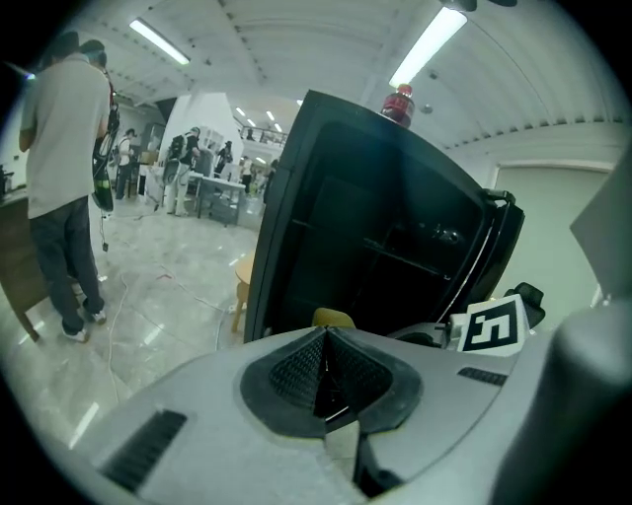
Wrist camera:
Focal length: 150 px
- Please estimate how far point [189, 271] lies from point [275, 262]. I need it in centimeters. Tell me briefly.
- About 150.8 centimeters, straight-line.
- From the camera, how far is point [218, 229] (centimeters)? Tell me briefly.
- Depth: 219.3 centimeters.
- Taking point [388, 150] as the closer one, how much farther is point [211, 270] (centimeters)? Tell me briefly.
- About 112.6 centimeters further away.
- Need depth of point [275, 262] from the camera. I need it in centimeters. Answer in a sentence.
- It's roughly 20.8 centimeters from the lens.
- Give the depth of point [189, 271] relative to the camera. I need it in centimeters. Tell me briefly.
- About 114.0 centimeters from the camera.
